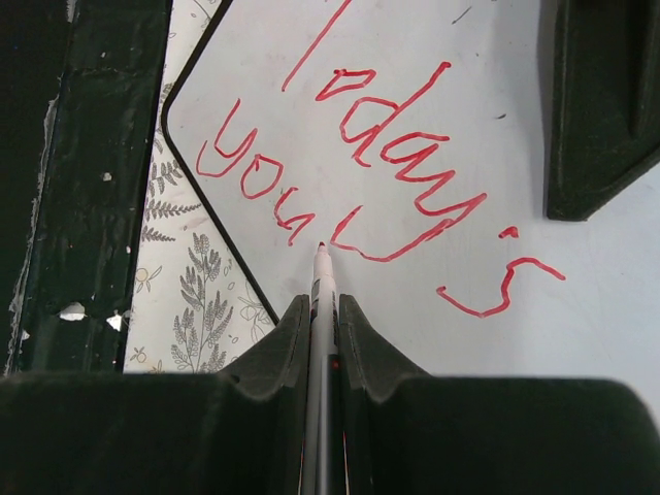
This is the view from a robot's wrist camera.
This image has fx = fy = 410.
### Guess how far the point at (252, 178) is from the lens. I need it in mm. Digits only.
234

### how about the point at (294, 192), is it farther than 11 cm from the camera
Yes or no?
yes

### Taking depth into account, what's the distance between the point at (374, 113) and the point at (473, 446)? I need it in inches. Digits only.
6.6

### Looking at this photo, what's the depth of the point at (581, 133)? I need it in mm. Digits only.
131

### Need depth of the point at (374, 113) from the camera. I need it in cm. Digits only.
17.9

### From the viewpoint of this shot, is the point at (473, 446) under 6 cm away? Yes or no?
yes

